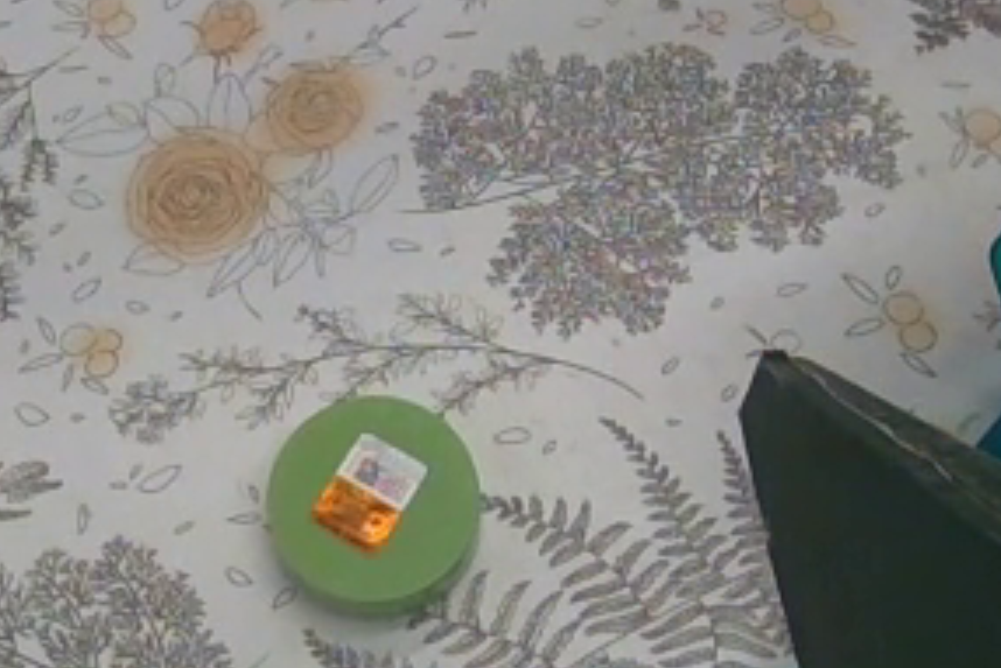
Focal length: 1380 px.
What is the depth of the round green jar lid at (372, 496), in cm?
31.7
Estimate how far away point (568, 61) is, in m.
0.387
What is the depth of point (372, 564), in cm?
30.9
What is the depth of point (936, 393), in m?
0.333
